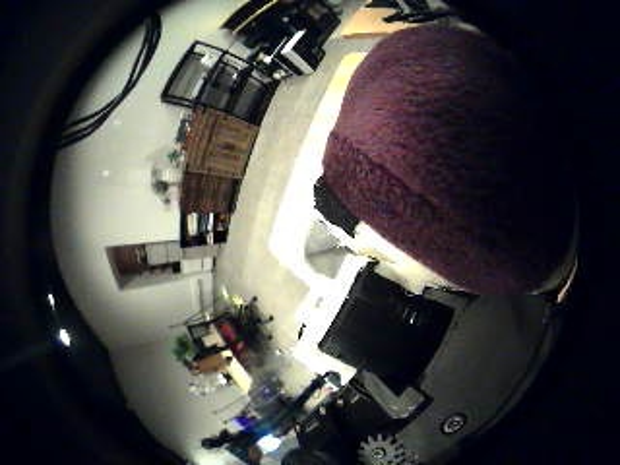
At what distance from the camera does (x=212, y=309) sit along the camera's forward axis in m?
2.973

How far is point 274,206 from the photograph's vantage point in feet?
5.180

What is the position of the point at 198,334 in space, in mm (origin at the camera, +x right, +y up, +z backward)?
(-2273, -2197, -2118)

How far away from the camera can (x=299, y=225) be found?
391mm

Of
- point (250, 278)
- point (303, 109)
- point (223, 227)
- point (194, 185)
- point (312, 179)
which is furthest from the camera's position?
point (223, 227)

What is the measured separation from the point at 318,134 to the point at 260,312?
2279 mm

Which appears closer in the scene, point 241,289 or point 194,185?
point 194,185

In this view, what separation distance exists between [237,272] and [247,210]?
1077mm

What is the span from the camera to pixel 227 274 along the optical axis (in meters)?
2.487

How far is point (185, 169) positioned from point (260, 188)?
1001 millimetres

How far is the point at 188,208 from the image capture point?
1.627 metres

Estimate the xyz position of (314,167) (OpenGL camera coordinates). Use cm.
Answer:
(1.8, 15.3, -34.8)

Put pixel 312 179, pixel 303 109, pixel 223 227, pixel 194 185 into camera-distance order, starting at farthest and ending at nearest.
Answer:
1. pixel 223 227
2. pixel 194 185
3. pixel 303 109
4. pixel 312 179

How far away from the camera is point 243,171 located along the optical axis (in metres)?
1.876

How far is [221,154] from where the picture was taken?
5.093 ft

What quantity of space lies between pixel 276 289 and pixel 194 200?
63.28 inches

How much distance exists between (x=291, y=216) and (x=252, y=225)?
1600 mm

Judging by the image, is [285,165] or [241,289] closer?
[285,165]

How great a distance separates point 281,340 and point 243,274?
113.1 centimetres

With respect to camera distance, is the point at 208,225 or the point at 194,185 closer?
the point at 194,185

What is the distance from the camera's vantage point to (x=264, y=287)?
70.48 inches

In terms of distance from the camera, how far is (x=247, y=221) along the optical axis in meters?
1.944

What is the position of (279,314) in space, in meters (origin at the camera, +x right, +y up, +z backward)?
(-0.347, -1.075, -1.644)
